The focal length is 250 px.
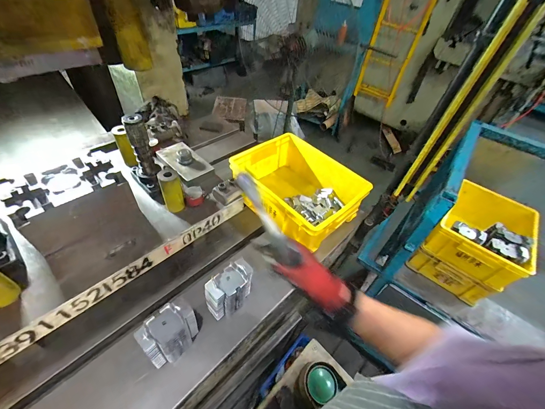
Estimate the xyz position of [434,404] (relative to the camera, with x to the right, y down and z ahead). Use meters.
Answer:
(0.135, 0.167, 0.212)

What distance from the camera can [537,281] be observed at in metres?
1.057

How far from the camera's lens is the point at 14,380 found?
44.0 cm

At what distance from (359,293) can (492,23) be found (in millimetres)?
610

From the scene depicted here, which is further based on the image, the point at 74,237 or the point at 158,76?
the point at 158,76

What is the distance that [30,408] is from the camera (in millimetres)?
414

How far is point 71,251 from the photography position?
0.476 meters

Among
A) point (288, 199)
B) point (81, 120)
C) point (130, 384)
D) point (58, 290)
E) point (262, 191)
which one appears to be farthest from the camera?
point (81, 120)

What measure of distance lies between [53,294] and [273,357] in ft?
3.296

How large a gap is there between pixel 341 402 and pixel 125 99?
1161 millimetres

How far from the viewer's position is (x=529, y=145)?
0.976 metres

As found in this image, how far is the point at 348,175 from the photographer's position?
75.8 centimetres

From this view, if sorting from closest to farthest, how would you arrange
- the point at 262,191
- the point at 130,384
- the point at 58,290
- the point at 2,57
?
the point at 2,57 → the point at 58,290 → the point at 130,384 → the point at 262,191

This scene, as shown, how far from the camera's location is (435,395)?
217 mm

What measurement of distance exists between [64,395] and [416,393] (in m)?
0.556

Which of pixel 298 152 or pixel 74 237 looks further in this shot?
pixel 298 152

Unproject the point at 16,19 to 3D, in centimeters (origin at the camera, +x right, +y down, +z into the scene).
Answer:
(-27.4, -19.8, 27.2)

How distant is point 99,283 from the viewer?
1.488 feet

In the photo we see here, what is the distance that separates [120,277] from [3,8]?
1.319 ft

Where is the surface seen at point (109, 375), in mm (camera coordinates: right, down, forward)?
(-303, 317, 471)

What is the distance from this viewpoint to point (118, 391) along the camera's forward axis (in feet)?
1.524

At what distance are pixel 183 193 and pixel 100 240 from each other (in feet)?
0.608

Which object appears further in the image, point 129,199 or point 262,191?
point 262,191
